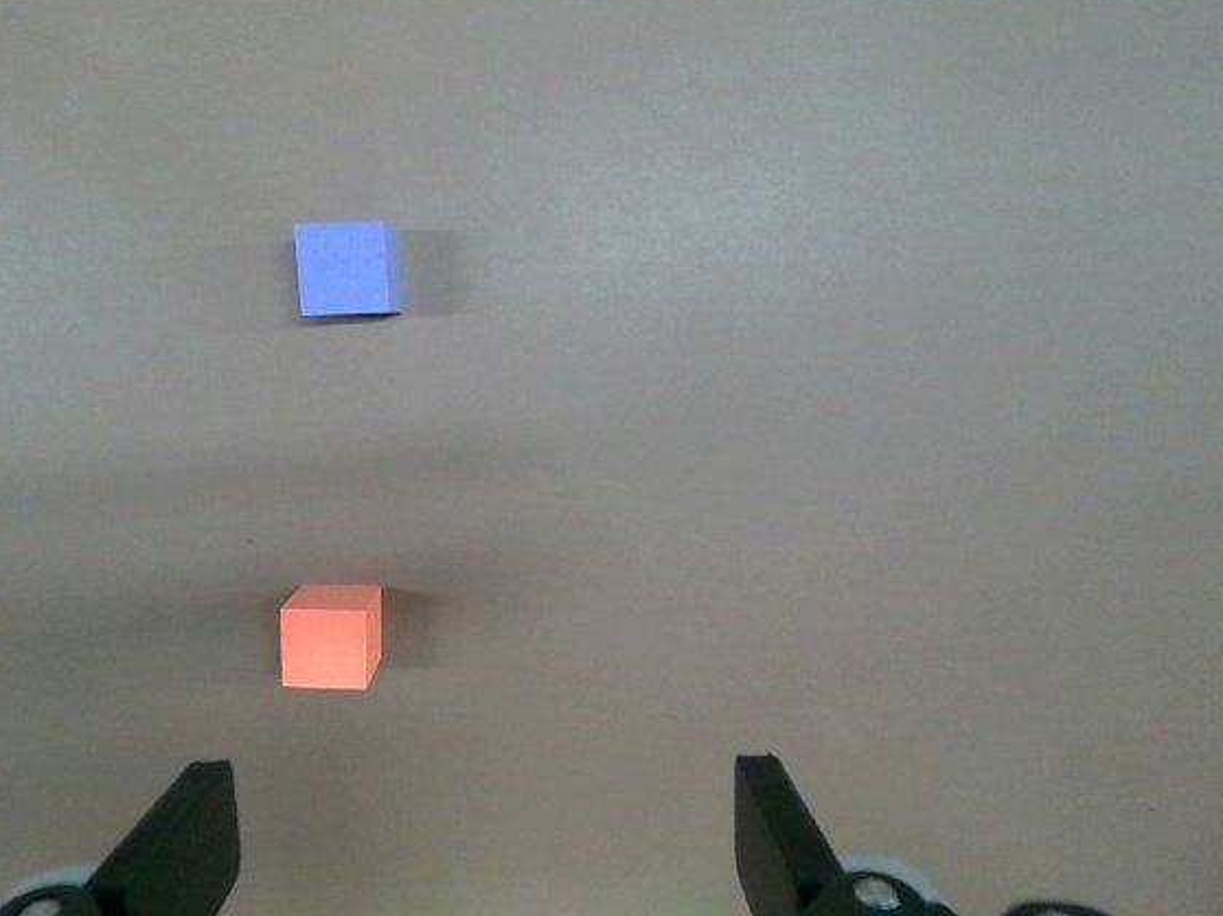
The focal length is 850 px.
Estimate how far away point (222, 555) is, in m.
0.661
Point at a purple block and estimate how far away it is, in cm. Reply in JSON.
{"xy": [345, 270], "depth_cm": 55.8}
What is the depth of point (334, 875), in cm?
71.5
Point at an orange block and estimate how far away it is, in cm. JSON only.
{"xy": [329, 636], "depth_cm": 60.3}
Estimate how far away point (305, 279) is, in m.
0.559
